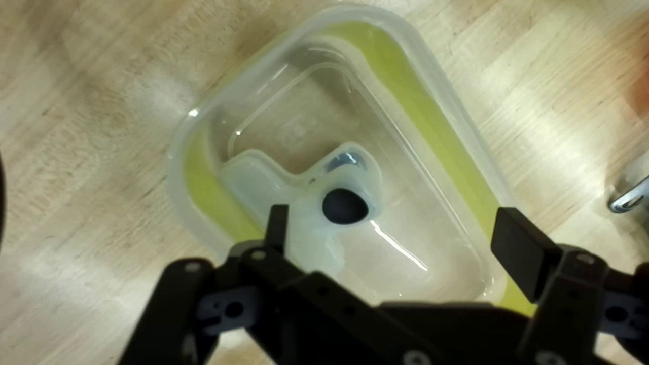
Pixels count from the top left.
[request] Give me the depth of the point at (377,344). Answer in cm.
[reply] 7.2 centimeters
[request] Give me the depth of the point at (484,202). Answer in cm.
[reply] 24.1 centimeters
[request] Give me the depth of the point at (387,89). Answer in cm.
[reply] 20.6 centimeters
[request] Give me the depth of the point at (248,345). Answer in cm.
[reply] 24.5 centimeters
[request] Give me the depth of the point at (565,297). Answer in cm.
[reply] 9.1 centimeters
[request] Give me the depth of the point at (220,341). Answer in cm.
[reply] 24.0 centimeters
